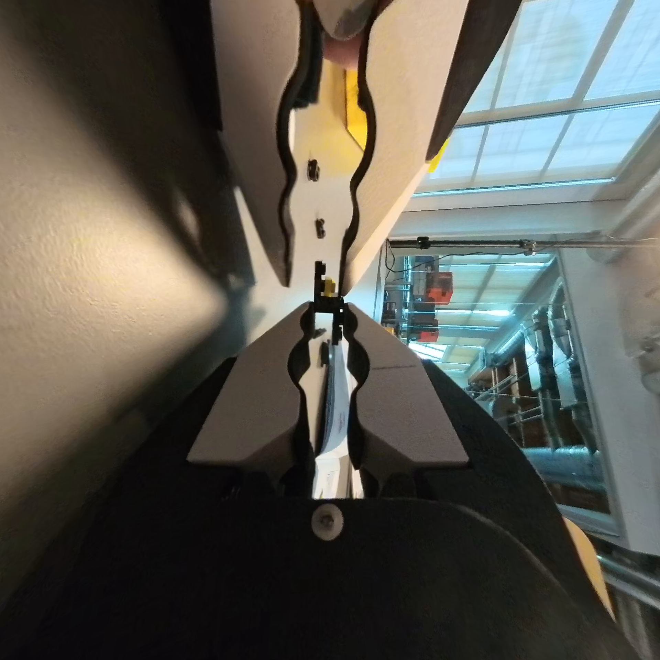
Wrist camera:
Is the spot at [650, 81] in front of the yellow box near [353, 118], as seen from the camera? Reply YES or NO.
NO
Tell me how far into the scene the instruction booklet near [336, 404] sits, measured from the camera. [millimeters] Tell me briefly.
In this image, the depth of the instruction booklet near [336, 404] is roughly 254 millimeters.
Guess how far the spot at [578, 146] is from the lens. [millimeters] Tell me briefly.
The spot at [578, 146] sits 2657 millimeters from the camera.
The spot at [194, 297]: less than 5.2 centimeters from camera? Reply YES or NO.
NO
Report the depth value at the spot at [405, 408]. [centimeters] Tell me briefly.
In this image, the depth of the spot at [405, 408] is roughly 7.7 centimeters.
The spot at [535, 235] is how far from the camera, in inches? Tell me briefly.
Relative to the camera, the spot at [535, 235] sits at a depth of 123.3 inches.
